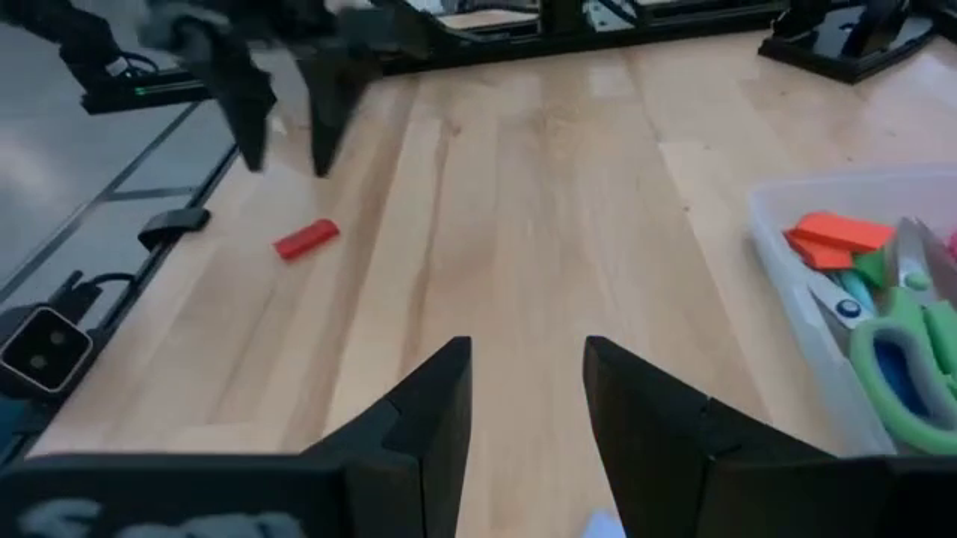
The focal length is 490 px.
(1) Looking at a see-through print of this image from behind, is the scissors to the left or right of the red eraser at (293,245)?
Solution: left
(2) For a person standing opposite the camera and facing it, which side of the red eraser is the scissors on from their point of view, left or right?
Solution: left
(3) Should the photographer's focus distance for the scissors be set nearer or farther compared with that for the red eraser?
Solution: nearer
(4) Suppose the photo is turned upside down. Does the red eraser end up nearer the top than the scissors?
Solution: no
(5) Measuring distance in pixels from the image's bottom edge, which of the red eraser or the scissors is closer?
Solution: the scissors
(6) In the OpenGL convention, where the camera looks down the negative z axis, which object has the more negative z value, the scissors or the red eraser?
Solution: the red eraser
